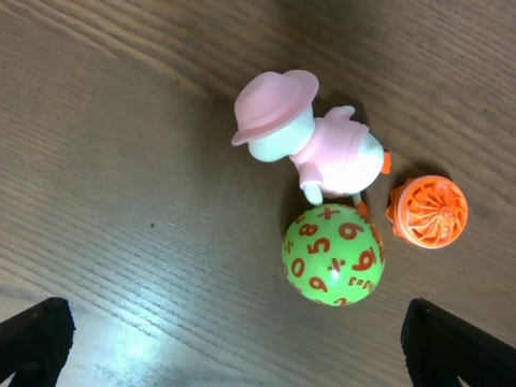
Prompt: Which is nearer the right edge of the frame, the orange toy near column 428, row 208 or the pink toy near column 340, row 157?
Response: The orange toy.

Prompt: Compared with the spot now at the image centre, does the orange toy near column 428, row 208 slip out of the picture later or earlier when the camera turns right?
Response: Later.

